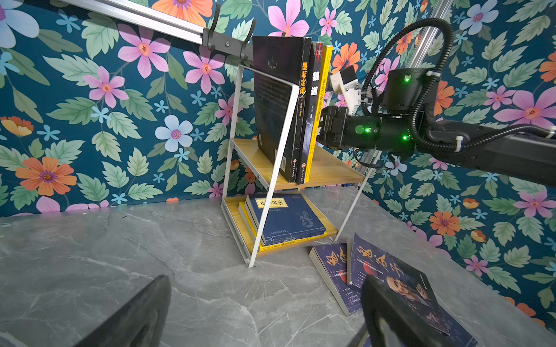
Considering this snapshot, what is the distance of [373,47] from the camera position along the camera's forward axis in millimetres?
655

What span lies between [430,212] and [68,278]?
3.510 feet

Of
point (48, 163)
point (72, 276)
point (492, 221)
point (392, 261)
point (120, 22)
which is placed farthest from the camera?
point (492, 221)

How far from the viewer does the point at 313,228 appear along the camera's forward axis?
498mm

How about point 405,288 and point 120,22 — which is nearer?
point 120,22

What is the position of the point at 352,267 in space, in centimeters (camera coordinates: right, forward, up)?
(20.5, 46.4, -20.7)

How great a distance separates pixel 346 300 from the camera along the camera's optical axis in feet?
1.342

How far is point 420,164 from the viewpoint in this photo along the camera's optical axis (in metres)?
0.784

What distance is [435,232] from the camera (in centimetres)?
75.1

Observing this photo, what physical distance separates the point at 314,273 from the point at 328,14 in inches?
25.03

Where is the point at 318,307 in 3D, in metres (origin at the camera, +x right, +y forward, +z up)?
(0.105, 0.397, -0.253)

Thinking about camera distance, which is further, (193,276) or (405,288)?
(405,288)

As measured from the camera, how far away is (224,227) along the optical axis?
51.7 centimetres

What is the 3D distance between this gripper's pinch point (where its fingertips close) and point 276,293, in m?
0.353

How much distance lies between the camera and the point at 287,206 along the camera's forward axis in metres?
0.531

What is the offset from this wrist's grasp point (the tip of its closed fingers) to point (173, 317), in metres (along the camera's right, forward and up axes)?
(-0.152, 0.226, -0.168)

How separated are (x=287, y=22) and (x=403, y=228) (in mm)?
773

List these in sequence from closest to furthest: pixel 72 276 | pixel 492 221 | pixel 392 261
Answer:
pixel 72 276 < pixel 392 261 < pixel 492 221

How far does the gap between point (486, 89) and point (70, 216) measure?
3.957ft

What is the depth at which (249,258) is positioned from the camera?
1.384 ft

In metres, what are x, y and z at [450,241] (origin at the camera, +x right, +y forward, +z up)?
(0.678, 0.715, -0.226)

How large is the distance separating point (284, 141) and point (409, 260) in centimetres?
59.2

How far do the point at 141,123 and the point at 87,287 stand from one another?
314 mm

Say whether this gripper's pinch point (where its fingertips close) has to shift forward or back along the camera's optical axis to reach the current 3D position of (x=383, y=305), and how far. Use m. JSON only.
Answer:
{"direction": "back", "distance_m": 0.018}

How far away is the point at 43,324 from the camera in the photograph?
0.897ft

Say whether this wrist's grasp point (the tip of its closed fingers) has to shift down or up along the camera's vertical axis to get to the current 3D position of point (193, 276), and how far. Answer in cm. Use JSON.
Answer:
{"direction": "down", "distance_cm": 13.7}

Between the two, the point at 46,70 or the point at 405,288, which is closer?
the point at 46,70
